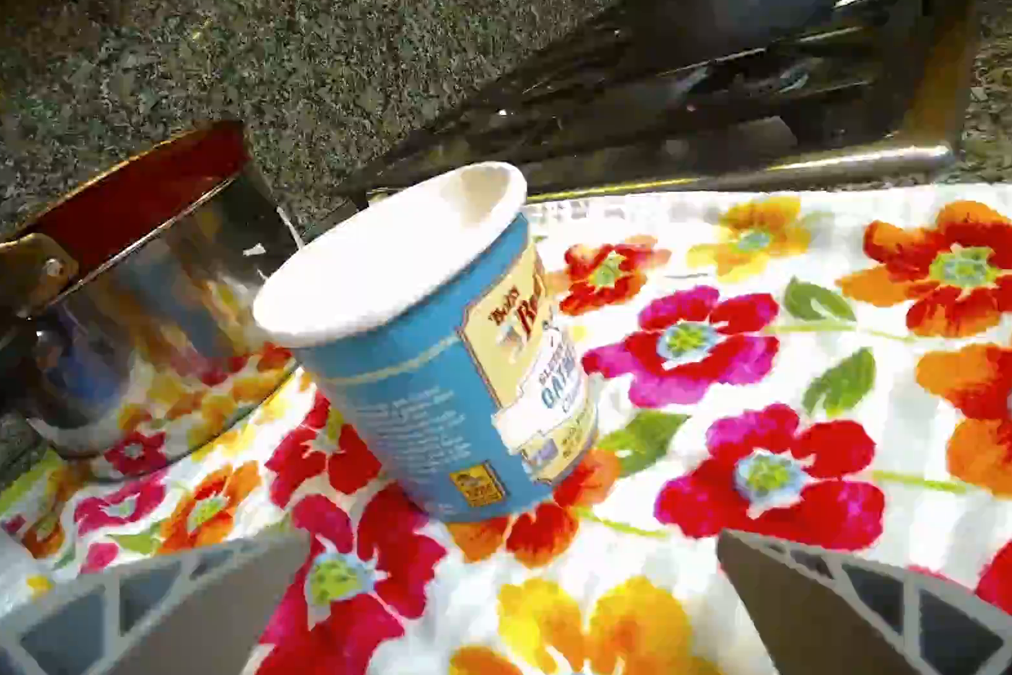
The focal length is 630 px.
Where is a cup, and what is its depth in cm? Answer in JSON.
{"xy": [416, 315], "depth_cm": 14.6}
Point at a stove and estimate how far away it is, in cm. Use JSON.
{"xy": [852, 98], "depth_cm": 27.5}
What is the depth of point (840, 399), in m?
0.168
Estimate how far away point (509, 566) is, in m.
0.171
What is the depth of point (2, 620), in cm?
6.5
